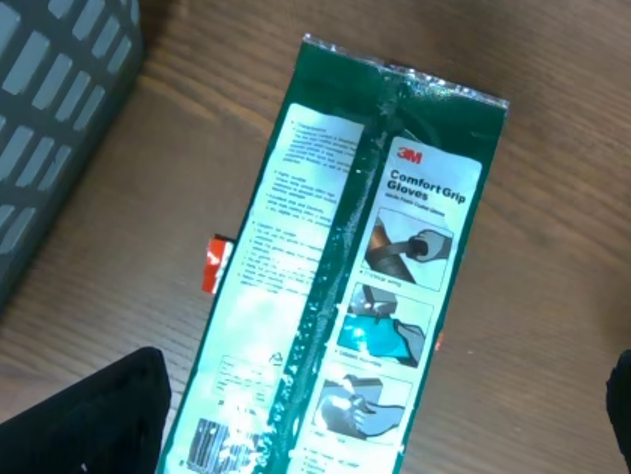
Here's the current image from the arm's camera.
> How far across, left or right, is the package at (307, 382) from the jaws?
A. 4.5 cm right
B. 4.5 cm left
B
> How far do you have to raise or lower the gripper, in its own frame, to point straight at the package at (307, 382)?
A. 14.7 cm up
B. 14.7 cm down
B
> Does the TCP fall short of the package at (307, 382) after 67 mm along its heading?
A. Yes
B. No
A
